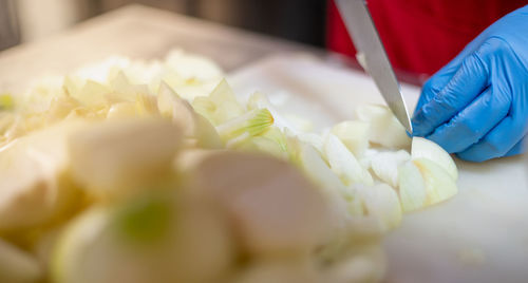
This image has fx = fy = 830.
Looking at the sliced onion @ (x=345, y=163) and the white vegetable slice @ (x=261, y=195), what sits nearer the lens is the white vegetable slice.
